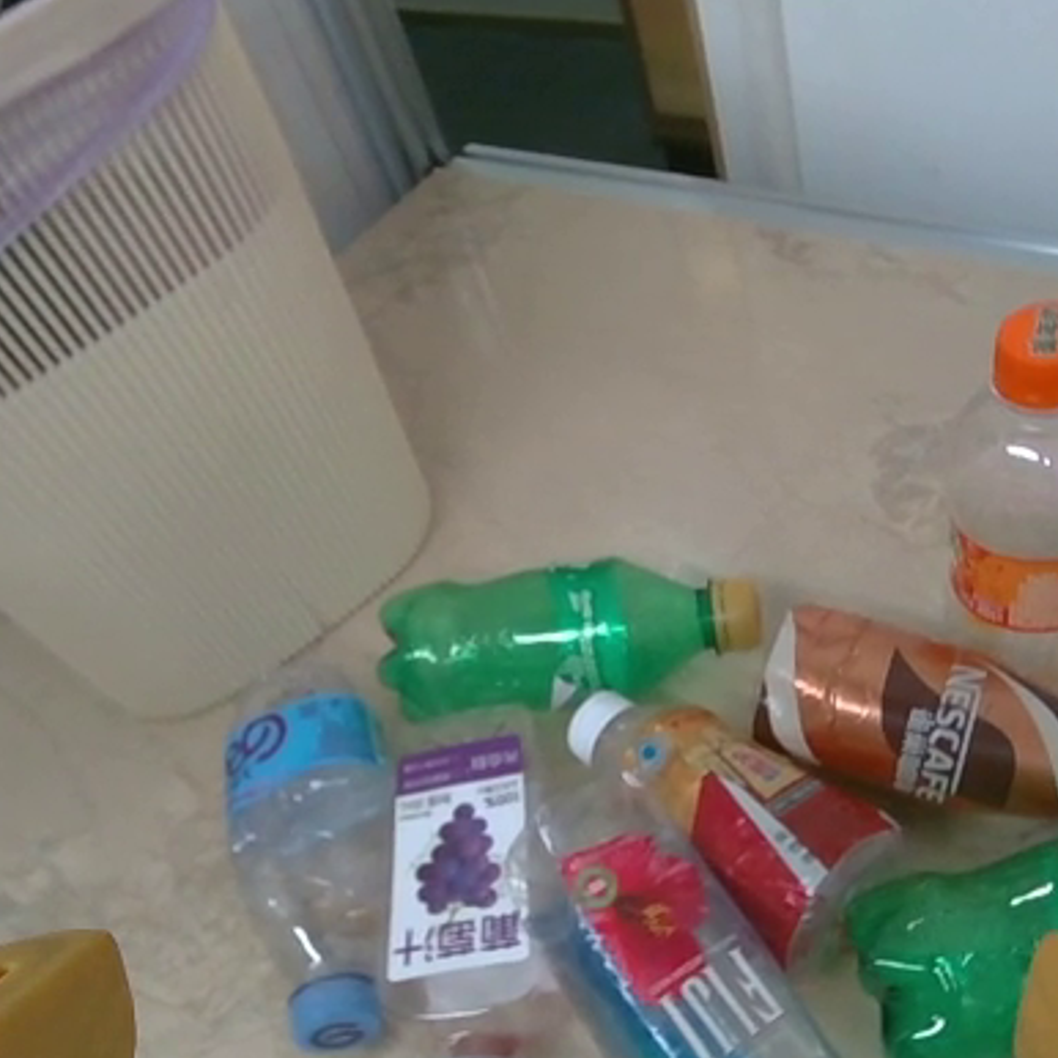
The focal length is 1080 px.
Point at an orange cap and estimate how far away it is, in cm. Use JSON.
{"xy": [1051, 341], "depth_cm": 31.6}
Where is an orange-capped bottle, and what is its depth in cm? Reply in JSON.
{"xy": [1040, 470], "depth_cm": 33.9}
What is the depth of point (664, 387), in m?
0.600
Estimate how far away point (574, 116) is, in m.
2.505
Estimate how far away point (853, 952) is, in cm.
35.3
